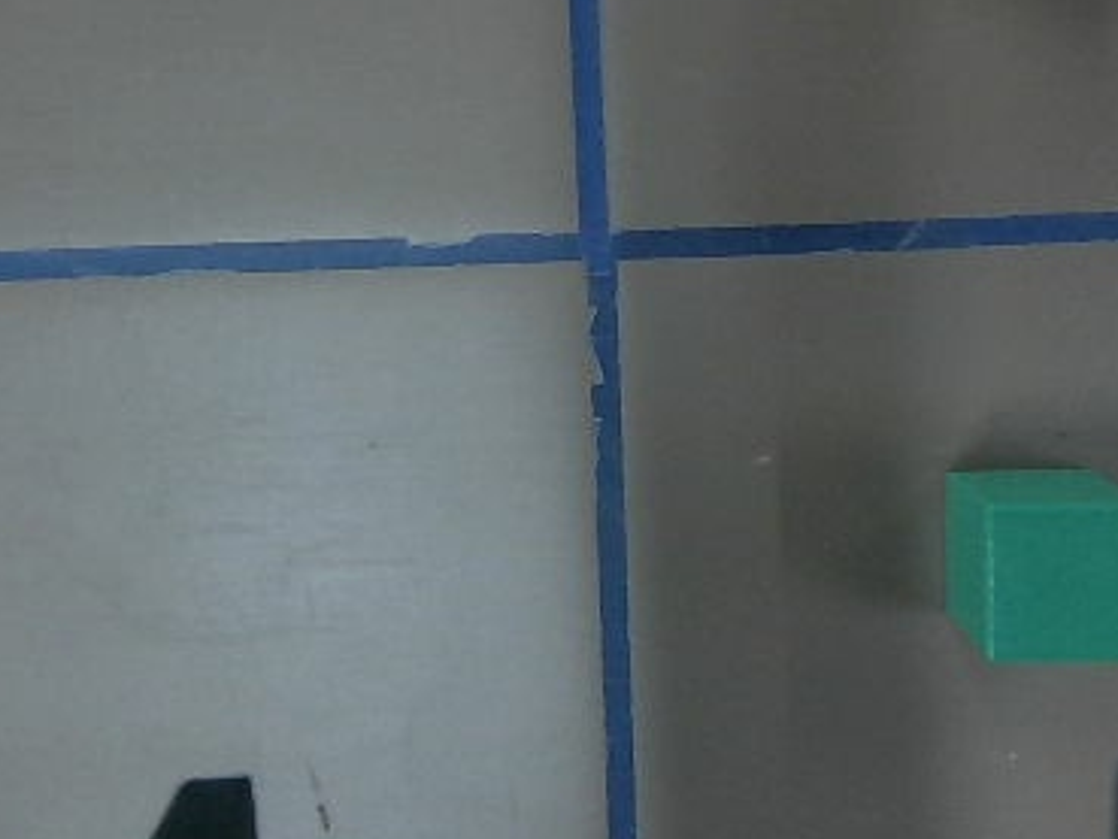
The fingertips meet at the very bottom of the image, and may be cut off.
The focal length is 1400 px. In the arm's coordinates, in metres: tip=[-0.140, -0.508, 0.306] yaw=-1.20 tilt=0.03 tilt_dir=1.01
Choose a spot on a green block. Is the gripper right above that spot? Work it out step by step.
Green block: pixel (1046, 546)
Going straight down, the gripper lands at: (618, 387)
Error right in the picture ~ 0.131 m
Error up in the picture ~ -0.043 m
Picture right, in the arm's axes = (cos(yaw), sin(yaw)) = (cos(-1.20), sin(-1.20)) = (0.362, -0.932)
Picture up, in the arm's axes = (-sin(yaw), cos(yaw)) = (0.932, 0.362)
Move = error right * picture right + error up * picture up = 0.131 * (0.362, -0.932) + (-0.043) * (0.932, 0.362) = (0.007, -0.138) m
Goal = tip + move = (-0.140, -0.508) + (0.007, -0.138) = (-0.133, -0.646) m
Distance to move = sqrt(0.007**2 + (-0.138)**2) = 0.138 m
Lined up (within 0.02 m)? 0.138 >= 0.02, so no
